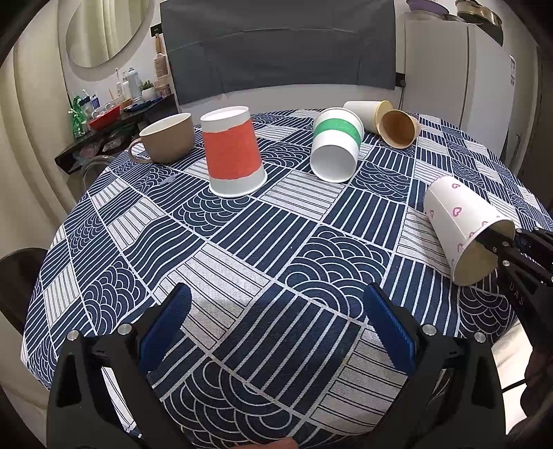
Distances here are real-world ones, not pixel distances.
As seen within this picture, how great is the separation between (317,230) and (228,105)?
38.00 inches

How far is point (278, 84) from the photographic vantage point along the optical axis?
0.854 m

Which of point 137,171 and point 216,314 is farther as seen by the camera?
point 137,171

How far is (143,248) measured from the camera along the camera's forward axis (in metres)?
0.190

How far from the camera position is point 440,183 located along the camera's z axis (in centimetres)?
15.5

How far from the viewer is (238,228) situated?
201mm

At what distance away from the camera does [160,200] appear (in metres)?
0.248

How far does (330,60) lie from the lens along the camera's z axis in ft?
2.537

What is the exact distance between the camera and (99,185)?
318mm

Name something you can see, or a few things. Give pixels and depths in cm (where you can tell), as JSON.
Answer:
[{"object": "brown mug", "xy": [168, 142], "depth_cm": 29.2}, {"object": "heart-print cup", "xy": [461, 225]}, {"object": "green-band cup", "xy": [337, 145]}, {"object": "round table", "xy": [242, 263], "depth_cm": 17.1}, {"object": "yellow-rim cup", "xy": [366, 112], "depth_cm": 32.9}, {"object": "kraft cup", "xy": [401, 130], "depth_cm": 31.1}]

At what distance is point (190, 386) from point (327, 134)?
263 millimetres

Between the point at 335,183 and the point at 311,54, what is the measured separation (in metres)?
0.910

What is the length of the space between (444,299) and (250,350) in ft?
0.506

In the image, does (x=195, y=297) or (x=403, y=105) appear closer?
(x=195, y=297)

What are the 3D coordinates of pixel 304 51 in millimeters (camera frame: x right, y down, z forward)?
(134, -806, 739)

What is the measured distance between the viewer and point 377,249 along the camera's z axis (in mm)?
170

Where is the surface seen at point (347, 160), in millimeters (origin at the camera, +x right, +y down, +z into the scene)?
(78, -71, 216)

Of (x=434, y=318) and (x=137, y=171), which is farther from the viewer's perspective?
(x=137, y=171)
